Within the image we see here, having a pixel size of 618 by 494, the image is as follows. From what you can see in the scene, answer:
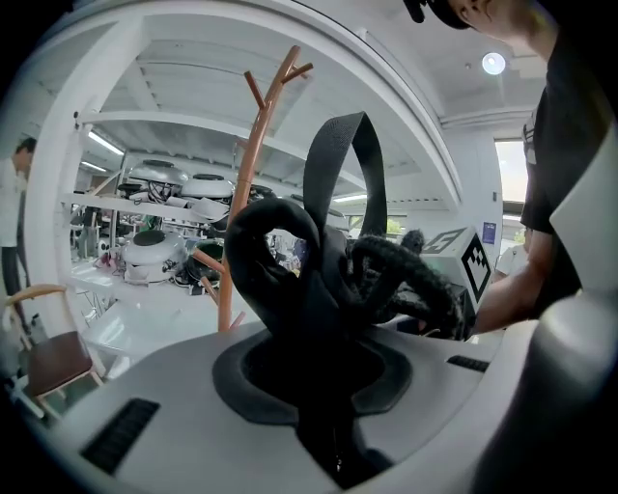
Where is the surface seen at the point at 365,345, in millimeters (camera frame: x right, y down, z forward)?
(30, 56, 68)

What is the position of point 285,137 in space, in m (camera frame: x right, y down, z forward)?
(-0.412, -1.736, 2.008)

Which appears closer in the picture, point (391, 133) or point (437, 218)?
point (391, 133)

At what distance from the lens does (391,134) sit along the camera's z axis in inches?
52.53

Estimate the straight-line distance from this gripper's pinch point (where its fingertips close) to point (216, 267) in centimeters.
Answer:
27.9

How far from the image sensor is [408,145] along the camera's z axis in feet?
4.55

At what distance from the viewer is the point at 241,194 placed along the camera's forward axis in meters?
0.29

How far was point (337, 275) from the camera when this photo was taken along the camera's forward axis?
84 millimetres

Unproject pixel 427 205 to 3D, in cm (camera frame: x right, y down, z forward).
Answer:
(302.3, -102.8, 314.0)

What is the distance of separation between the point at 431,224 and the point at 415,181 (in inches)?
54.93

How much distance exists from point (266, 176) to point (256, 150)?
42.14 inches

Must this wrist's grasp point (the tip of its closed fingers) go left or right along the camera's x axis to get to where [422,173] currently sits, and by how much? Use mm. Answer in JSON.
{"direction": "right", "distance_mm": 1793}

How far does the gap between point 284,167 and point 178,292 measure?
1034 mm

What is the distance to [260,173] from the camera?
46.79 inches

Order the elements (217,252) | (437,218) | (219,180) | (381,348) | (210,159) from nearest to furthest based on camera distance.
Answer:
1. (381,348)
2. (219,180)
3. (217,252)
4. (210,159)
5. (437,218)

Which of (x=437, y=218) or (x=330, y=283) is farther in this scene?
(x=437, y=218)

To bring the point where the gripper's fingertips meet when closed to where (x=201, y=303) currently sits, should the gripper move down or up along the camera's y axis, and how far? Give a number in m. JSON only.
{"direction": "down", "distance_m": 0.236}

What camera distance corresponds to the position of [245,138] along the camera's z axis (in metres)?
0.58

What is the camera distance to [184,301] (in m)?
0.56

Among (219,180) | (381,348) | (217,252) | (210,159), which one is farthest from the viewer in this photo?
(210,159)

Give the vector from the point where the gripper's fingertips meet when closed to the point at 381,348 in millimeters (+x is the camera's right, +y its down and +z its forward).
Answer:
(29, 1, -47)

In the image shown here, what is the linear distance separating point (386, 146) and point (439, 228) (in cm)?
253.2

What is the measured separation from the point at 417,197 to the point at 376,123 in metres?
2.66

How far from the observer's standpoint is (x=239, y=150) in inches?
28.89

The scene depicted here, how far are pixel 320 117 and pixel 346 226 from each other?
4.916ft

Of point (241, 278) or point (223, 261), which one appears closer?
point (241, 278)

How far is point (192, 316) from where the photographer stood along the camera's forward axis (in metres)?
0.50
